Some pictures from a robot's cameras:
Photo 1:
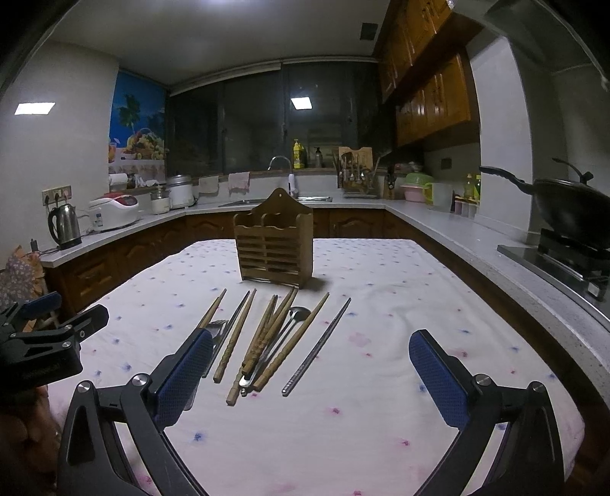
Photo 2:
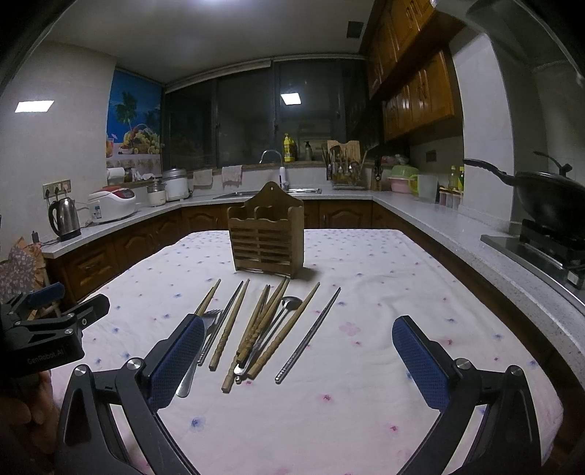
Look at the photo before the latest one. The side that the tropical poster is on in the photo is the left.
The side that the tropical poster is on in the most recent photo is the left.
